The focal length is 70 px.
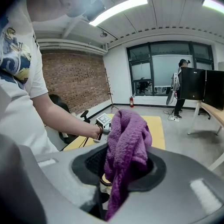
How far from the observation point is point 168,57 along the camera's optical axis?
55.24 inches

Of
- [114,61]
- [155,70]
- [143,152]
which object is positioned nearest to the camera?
[143,152]

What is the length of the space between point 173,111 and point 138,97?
135.1 cm

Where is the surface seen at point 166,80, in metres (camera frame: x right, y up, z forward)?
(1.946, 1.158, 1.784)

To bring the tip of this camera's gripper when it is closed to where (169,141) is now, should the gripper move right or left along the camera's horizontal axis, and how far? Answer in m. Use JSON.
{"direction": "right", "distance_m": 1.000}

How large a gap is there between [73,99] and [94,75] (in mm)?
1235

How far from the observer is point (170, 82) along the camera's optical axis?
173.5 centimetres

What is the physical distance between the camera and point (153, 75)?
1.964 meters

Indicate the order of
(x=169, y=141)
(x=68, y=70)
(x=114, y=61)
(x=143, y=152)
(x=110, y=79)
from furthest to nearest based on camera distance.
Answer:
1. (x=110, y=79)
2. (x=114, y=61)
3. (x=68, y=70)
4. (x=169, y=141)
5. (x=143, y=152)

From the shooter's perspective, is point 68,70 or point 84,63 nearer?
point 68,70

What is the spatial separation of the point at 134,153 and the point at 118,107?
107.28 inches

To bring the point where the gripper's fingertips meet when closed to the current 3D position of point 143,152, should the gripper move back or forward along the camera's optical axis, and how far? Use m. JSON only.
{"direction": "back", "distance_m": 0.044}

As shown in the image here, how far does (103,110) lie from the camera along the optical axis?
286.5 cm

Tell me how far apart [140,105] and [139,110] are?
440 millimetres

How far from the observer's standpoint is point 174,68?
1.454 metres

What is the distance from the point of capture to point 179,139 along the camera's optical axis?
2.577 feet

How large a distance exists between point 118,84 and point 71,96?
5.975 ft

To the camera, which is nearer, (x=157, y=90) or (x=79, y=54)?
(x=79, y=54)

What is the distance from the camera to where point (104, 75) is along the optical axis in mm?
2749

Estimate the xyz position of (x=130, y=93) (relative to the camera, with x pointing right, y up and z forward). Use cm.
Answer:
(74.4, 75.7, 256.3)

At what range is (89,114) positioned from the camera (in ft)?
7.653

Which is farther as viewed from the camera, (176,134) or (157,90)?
(157,90)

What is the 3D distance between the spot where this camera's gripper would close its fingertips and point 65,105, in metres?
0.805

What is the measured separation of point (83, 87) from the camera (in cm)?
204.6

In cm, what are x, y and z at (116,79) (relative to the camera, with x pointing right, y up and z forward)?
(19.0, 134.4, 260.9)

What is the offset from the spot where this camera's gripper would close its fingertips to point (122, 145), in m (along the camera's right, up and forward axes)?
(0.005, 0.015, -0.039)

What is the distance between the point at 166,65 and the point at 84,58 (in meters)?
2.870
